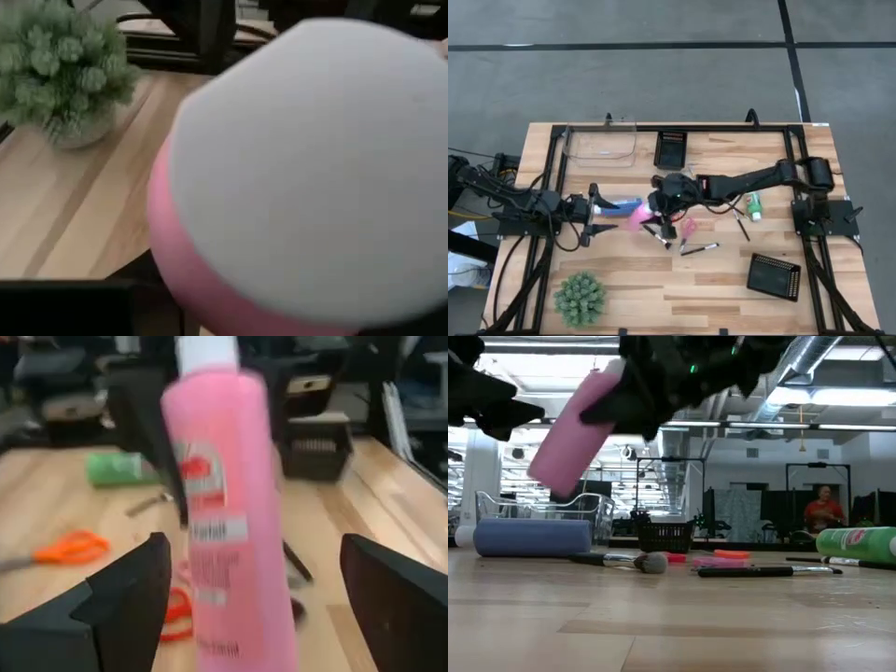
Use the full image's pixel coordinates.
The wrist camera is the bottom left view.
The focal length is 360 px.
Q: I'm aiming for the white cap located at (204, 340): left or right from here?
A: Left.
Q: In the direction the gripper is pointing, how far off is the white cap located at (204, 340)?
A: About 71 millimetres.
